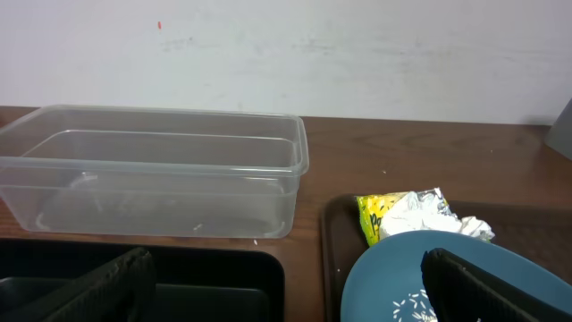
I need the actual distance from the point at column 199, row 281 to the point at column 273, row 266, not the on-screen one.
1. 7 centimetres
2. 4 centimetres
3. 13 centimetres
1
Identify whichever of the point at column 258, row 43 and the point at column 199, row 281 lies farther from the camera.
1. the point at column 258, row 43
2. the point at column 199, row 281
1
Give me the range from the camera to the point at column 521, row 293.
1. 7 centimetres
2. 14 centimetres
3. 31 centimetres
1
